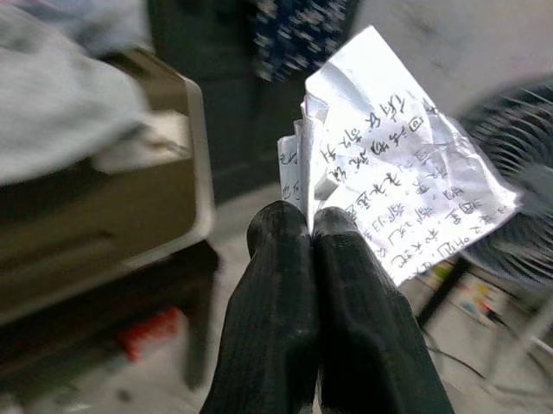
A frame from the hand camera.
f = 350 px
camera-to-point at (473, 144) distance (centimetres) ... 11.8
camera-to-point at (491, 177) distance (centimetres) ... 12.0
camera-to-point at (205, 218) distance (centimetres) ... 45.6
camera-to-point at (85, 220) distance (centimetres) ... 34.0
camera-to-point at (396, 153) distance (centimetres) ... 11.7
camera-to-point at (104, 82) distance (centimetres) ... 32.3
camera depth of the point at (367, 55) (centimetres) ... 10.5
the point at (491, 177) to the point at (367, 55) straight line (centimetres) ... 6.0
